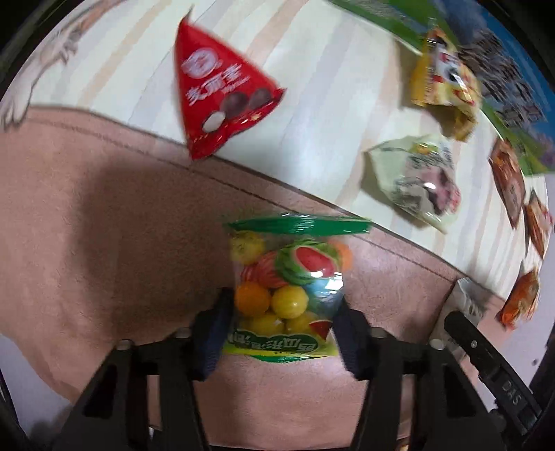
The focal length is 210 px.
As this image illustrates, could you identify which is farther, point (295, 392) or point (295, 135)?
point (295, 392)

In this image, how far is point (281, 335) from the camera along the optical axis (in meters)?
0.094

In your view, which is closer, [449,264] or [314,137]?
[314,137]

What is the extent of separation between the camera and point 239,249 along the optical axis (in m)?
0.098

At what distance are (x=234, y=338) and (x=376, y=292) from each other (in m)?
0.090

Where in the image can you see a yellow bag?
[443, 87]

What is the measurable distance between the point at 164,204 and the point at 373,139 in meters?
0.126

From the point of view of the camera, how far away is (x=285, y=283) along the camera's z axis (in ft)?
0.304

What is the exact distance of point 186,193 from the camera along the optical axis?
10.7 centimetres

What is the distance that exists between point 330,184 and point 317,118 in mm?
38

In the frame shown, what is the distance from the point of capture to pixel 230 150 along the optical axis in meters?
0.103

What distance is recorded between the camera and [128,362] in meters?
0.054

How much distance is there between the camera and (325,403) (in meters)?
0.137

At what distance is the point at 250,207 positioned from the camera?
0.112 metres

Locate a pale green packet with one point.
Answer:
[416,177]

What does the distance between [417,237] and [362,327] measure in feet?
0.271

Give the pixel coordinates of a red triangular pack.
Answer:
(215, 101)

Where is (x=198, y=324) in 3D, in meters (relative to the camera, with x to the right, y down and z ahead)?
(-0.034, 0.038, 0.082)

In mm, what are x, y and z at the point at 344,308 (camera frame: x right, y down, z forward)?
(31, 35, 93)
